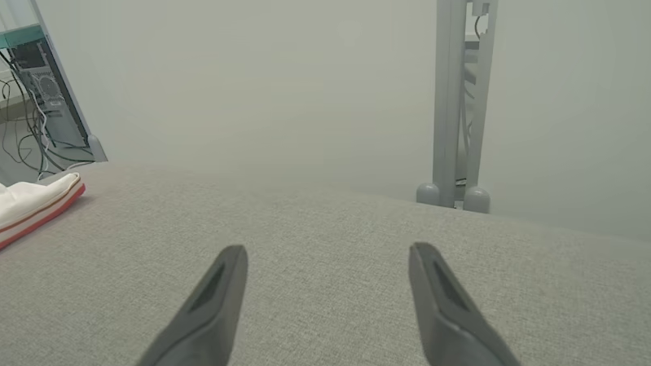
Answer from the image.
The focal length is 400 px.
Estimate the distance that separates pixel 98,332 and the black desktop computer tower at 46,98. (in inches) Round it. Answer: About 60 inches apart.
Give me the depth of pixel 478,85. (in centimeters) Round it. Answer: Looks like 58 centimeters.
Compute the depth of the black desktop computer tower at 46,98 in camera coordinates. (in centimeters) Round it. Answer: Looks like 145 centimeters.
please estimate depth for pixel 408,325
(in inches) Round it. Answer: Pixel 408,325 sits about 9 inches away.
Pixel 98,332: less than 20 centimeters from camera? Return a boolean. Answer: false
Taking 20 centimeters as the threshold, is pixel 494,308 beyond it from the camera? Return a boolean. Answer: true
